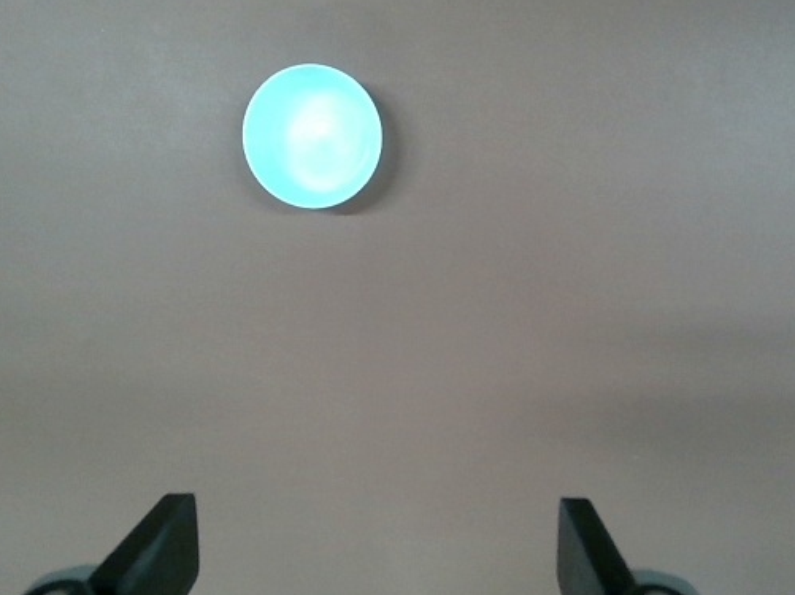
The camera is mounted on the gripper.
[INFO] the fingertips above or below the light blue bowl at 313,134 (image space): Below.
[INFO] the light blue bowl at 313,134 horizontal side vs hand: Left.
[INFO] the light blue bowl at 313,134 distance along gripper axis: 0.411 m.
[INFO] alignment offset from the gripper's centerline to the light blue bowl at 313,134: Left 0.086 m / up 0.152 m.
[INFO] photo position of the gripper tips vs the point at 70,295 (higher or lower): Lower.
